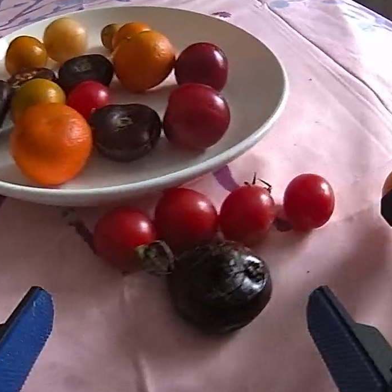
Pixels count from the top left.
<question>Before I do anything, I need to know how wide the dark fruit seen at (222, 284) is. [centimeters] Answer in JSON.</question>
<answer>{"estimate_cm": 4.2}</answer>
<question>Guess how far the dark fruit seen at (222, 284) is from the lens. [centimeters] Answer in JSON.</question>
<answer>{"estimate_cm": 13.4}</answer>
